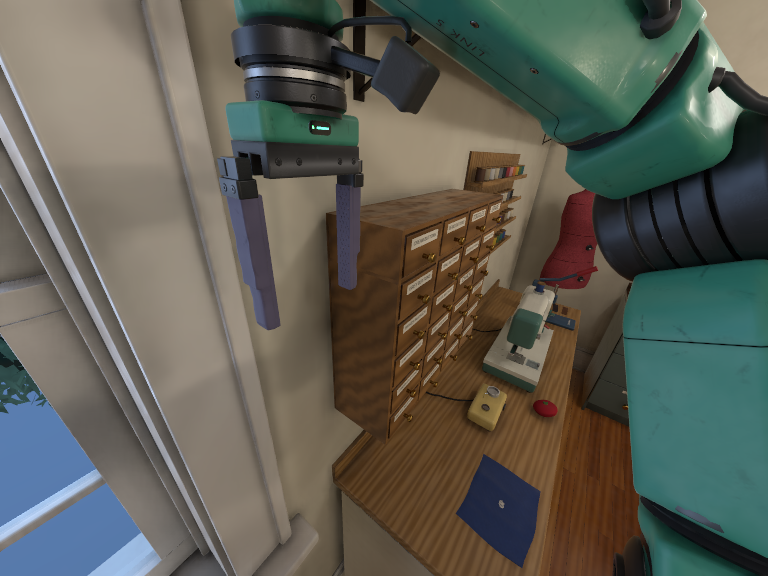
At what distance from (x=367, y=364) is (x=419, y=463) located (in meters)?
0.475

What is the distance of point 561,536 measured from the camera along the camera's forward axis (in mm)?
1299

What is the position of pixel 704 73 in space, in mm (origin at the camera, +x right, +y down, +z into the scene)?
(144, -96, 124)

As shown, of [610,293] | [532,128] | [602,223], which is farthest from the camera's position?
[610,293]

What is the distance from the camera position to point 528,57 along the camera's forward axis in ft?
0.384

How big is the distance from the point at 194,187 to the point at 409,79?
0.238 m

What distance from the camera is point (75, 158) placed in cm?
20.9

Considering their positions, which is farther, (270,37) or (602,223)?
(602,223)

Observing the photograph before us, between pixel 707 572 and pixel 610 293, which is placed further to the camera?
pixel 610 293

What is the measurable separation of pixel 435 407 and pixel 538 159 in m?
1.670

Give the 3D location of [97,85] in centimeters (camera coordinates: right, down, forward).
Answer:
(-21.4, -15.1, 20.7)

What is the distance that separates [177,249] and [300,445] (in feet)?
1.603

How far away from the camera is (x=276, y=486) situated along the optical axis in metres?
0.520

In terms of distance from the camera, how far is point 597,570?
3.930 feet

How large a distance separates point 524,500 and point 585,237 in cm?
153.9

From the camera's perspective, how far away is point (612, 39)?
115 mm

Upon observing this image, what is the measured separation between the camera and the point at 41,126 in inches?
7.56

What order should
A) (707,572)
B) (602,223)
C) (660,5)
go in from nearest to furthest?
(660,5)
(707,572)
(602,223)

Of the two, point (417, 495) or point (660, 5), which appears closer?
point (660, 5)

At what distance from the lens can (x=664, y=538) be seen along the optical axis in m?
0.141

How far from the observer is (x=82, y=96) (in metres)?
0.203

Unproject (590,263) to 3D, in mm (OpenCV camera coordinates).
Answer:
(1320, -157, 1767)

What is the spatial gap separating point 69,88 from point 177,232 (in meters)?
0.119
